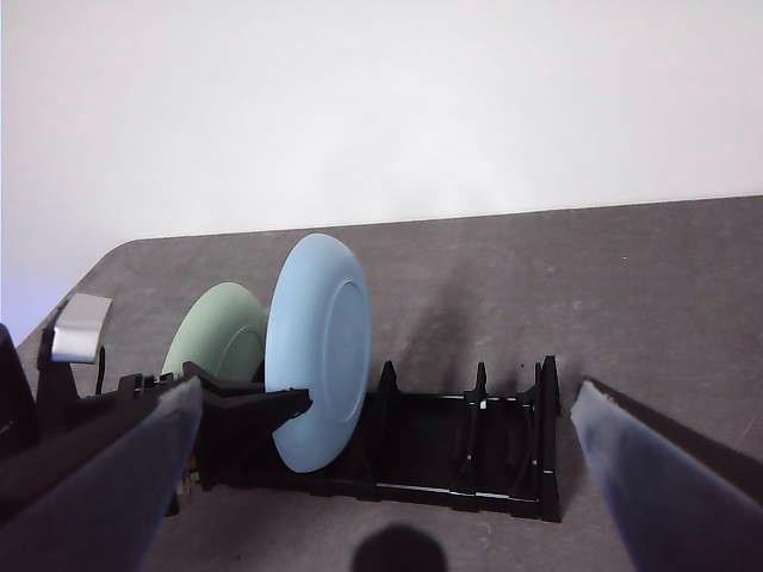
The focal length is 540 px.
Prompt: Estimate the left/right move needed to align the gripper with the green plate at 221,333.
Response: 153 mm to the left.

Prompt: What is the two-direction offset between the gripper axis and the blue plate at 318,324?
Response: 56 mm to the left, 109 mm down.

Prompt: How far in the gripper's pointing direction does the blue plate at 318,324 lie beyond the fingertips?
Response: 264 mm.

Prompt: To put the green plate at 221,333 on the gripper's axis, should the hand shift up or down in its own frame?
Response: Down.

